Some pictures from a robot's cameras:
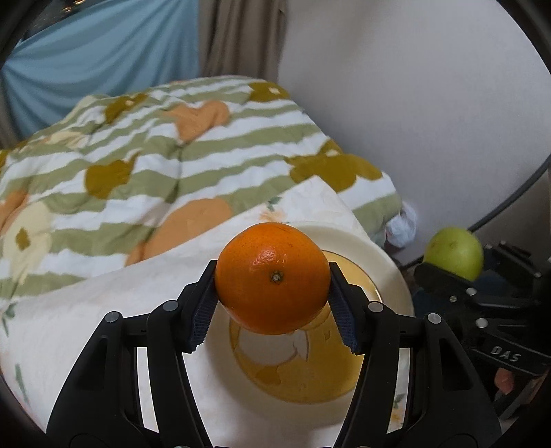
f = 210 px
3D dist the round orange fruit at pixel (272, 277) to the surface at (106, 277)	232 millimetres.
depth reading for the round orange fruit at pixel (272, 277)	82 millimetres.
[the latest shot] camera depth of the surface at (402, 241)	621 millimetres.
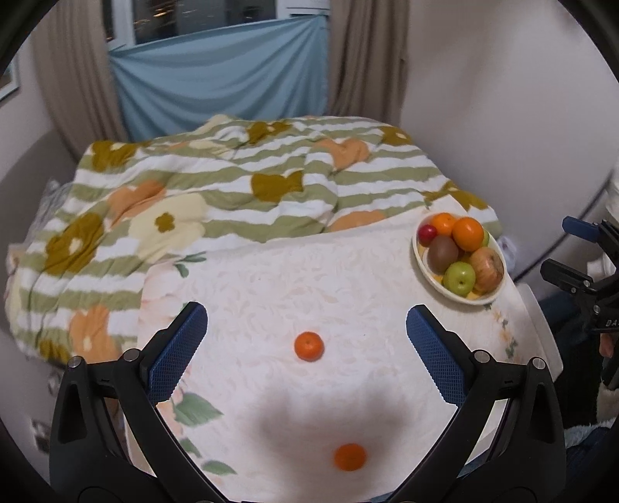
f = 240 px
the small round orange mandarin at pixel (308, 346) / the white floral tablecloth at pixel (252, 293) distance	120 millimetres.
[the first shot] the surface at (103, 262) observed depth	297 millimetres.
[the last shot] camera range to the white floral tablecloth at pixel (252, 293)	334 millimetres.
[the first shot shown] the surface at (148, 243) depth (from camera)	368 millimetres.
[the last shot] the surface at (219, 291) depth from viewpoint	334 millimetres.
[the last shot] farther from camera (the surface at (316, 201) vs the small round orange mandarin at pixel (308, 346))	The surface at (316, 201).
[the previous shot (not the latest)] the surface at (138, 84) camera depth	891 millimetres.
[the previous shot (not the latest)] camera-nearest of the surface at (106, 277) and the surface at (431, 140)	The surface at (106, 277).
